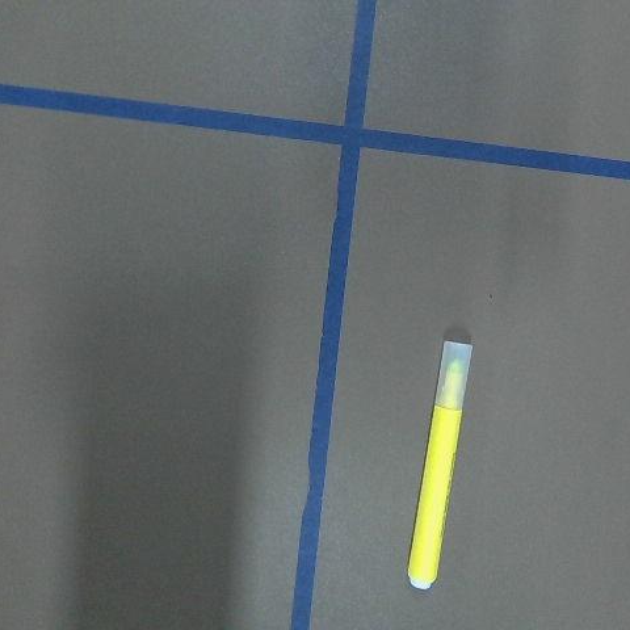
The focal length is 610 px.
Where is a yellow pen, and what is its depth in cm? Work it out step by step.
Position in the image: (440, 487)
Edge pixels: (419, 588), (458, 343)
Size in the image = √((458 - 419)² + (588 - 343)²) = 248 px
Real size ≈ 13.8 cm
Depth = focal length · real size / size in the image = 610 · 13.8 / 248 = 33.9 cm
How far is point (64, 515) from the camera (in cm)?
32.2
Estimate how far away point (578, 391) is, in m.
0.341
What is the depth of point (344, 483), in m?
0.333
